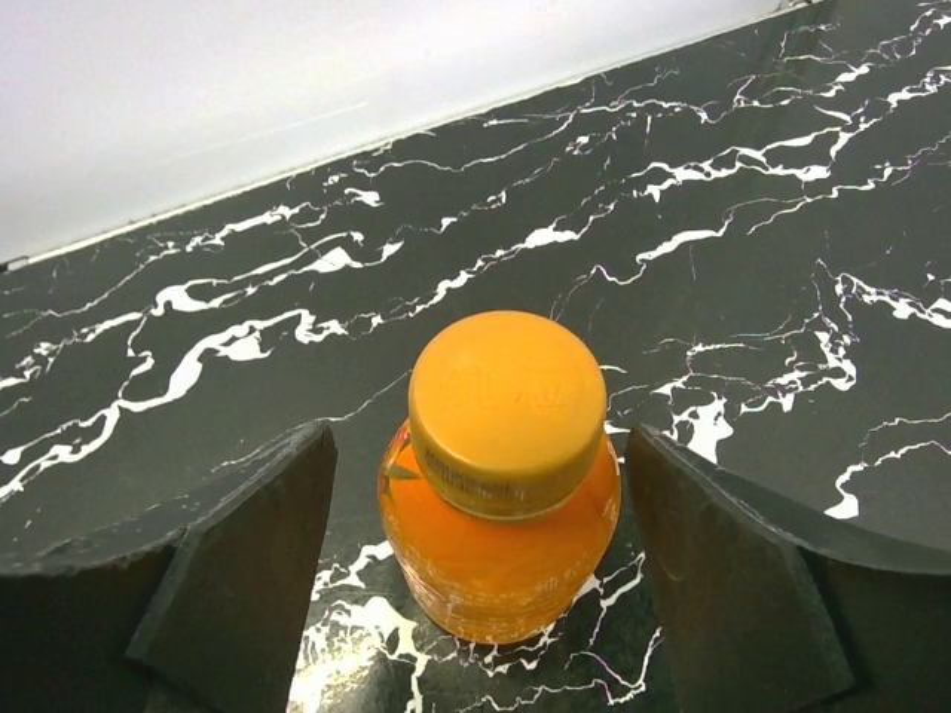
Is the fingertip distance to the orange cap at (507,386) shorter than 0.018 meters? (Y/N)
N

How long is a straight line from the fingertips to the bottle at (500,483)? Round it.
approximately 4 centimeters

